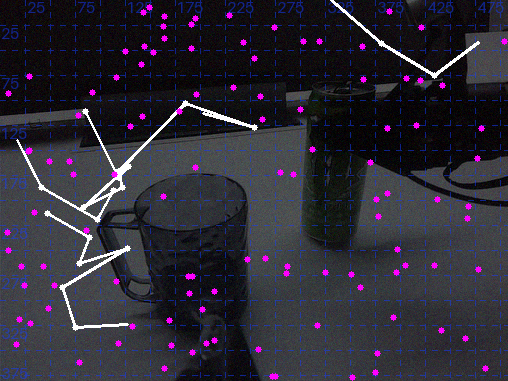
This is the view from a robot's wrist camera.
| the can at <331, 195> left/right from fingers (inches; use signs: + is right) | 2.8 |
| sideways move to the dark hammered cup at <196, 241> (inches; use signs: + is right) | -1.3 |
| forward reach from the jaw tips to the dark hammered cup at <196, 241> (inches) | 4.5 |
